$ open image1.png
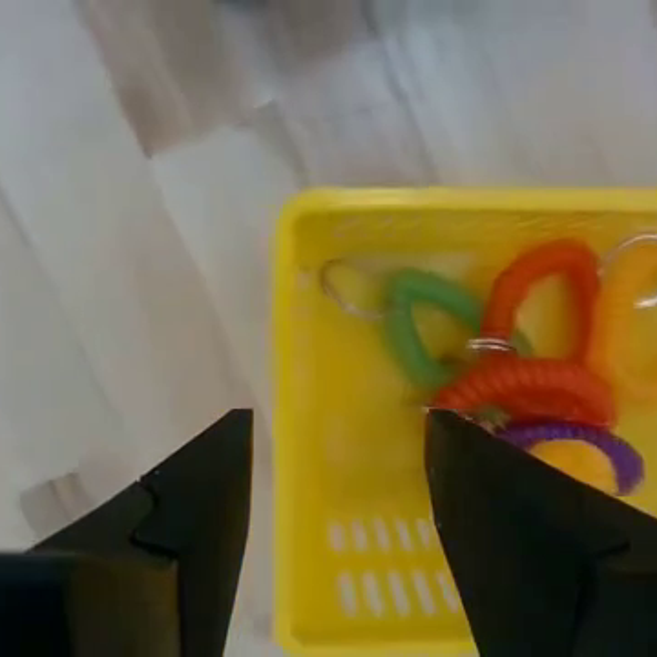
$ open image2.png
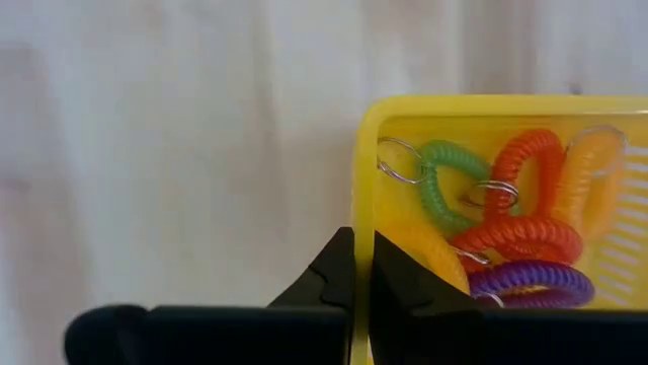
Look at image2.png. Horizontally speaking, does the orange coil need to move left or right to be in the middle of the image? left
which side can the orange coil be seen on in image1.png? right
